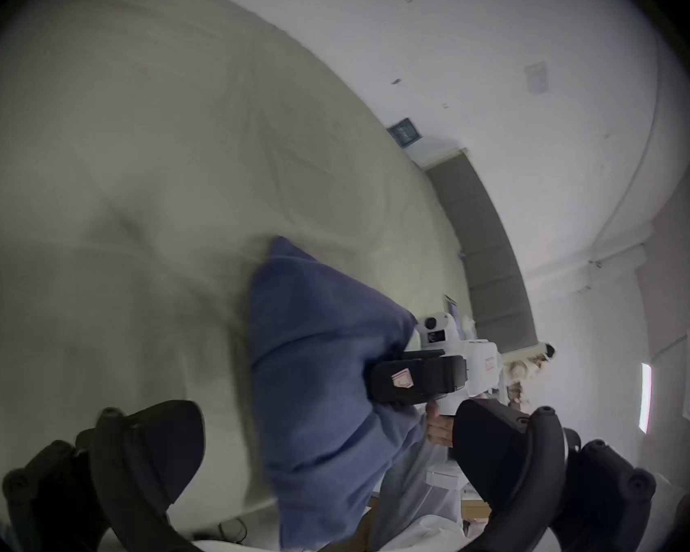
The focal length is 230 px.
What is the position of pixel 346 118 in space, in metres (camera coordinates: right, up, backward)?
(0.012, 0.448, -0.561)

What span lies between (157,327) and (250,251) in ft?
0.306

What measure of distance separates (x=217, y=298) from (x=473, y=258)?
1181 mm

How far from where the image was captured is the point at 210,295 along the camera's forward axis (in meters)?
0.136

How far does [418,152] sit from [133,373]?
63.37 inches

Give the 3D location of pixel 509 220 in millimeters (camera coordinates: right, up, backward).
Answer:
(1161, 403, -1344)

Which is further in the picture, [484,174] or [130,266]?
[484,174]

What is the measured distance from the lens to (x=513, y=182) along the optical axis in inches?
50.27

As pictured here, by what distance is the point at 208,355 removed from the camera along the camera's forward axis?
0.122 metres

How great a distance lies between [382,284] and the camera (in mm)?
362

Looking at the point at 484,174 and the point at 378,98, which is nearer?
the point at 378,98

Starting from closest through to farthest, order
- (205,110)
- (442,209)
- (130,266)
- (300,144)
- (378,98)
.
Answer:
(130,266) → (205,110) → (300,144) → (378,98) → (442,209)

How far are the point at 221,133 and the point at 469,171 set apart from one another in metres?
1.366

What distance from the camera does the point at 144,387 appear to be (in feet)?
0.266

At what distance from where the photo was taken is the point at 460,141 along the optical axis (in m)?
1.224

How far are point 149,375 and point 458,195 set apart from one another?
1.378m

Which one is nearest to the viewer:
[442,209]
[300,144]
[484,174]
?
[300,144]

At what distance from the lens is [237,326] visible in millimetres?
146

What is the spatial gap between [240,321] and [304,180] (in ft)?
0.647

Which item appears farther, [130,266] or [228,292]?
[228,292]

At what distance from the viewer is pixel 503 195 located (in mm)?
1329

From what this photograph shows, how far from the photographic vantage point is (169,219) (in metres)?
0.122

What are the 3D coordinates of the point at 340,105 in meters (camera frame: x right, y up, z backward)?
(-0.006, 0.506, -0.568)
